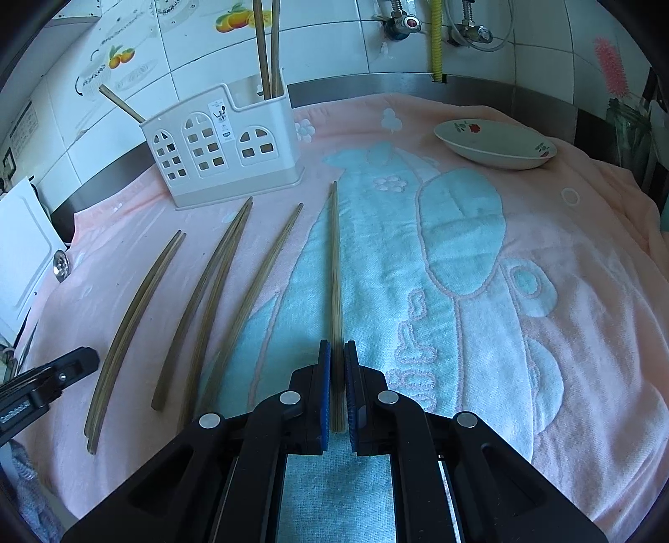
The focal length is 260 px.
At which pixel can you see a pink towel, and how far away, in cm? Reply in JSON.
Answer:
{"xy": [544, 293], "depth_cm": 12.8}

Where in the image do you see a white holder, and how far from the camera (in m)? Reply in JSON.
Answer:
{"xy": [218, 155], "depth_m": 0.247}

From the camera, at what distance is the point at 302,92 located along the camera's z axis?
1.065 ft

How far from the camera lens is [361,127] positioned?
0.361 meters

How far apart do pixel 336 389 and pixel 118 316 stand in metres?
0.215

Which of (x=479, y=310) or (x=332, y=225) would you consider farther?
(x=332, y=225)

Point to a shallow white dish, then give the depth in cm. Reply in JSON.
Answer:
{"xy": [496, 144], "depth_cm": 29.4}

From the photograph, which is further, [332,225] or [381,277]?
[332,225]

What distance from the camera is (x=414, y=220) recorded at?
0.651 ft

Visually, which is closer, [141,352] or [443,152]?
[141,352]

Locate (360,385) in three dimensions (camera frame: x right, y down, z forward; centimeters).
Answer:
(0.9, 3.4, 8.1)

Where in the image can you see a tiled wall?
(326, 54)

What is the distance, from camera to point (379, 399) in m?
0.072

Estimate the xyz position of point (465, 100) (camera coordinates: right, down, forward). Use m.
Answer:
(0.238, -0.334, 0.333)

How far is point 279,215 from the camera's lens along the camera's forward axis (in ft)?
0.779

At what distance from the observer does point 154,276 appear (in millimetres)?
208

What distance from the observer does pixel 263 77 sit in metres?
0.180

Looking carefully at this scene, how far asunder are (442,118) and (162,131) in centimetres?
41.3

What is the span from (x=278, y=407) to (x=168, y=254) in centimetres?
23.4

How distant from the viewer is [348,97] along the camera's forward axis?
1.098ft

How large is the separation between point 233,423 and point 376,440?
42mm
